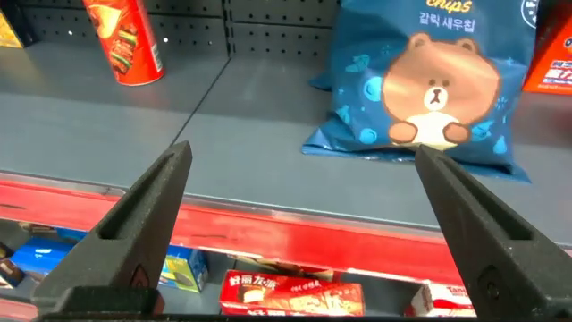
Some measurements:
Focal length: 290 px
(1) Check: the blue bear bag located at column 429, row 80 nearer than 11 centimetres to camera?
Solution: Nope
(2) Determine whether pixel column 95, row 48 is located at a distance greater than 36 centimetres from the camera.
Solution: Yep
(3) I'd like to know which is nearer the camera: pixel column 158, row 28 or pixel column 431, row 26.
Solution: Pixel column 431, row 26
(4) depth from camera for pixel column 209, row 33
Measure in cm.
Solution: 45.8 centimetres
(5) At what distance from the camera does pixel column 500, row 160 appear (cm)?
Solution: 25.1 centimetres
(6) How far is pixel column 538, row 298 from where the picture was taken (cm)?
Solution: 6.3 centimetres
(7) Work out how far pixel column 451, row 54 is from the camera's viewpoint. Measure in cm.
Solution: 21.8 centimetres
(8) What's the distance between pixel column 500, row 160 and the blue bear bag located at column 429, row 80 (cm)?
Solution: 10.0 centimetres
